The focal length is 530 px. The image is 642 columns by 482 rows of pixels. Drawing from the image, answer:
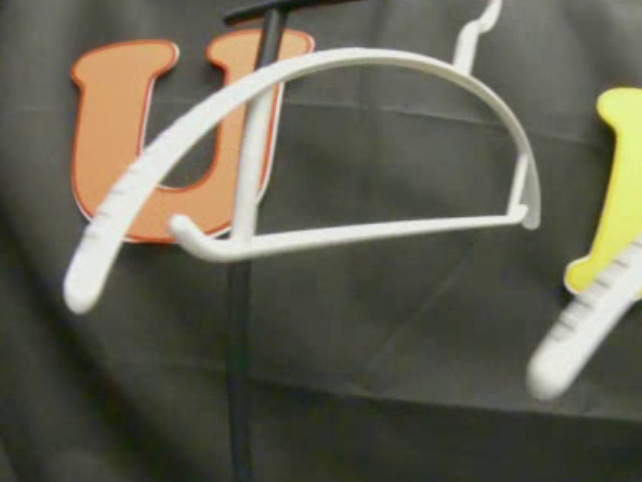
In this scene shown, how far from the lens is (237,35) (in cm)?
53.1

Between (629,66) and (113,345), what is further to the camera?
(113,345)

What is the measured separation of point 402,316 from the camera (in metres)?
0.524

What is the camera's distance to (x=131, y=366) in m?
0.588

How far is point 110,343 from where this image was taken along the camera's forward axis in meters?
0.589

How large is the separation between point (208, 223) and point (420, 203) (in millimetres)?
220

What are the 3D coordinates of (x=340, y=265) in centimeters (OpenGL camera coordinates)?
(2.0, -2.8, -53.1)

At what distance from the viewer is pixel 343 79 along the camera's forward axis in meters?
0.524

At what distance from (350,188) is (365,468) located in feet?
1.163

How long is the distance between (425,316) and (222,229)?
0.235 meters

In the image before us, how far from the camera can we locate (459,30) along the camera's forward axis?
496 mm

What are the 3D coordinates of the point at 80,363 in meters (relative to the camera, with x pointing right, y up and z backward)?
(-0.311, -0.151, -0.599)

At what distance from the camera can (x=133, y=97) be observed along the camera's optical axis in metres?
0.553

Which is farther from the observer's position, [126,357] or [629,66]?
[126,357]

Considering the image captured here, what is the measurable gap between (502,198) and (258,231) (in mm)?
253

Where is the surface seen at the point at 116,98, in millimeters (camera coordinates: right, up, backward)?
(-240, 197, -556)

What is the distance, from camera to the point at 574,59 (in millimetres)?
478

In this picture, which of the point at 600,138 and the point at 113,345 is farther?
the point at 113,345

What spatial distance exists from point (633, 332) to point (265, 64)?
46.6cm

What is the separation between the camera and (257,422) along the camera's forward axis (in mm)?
560

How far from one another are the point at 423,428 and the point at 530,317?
7.19 inches
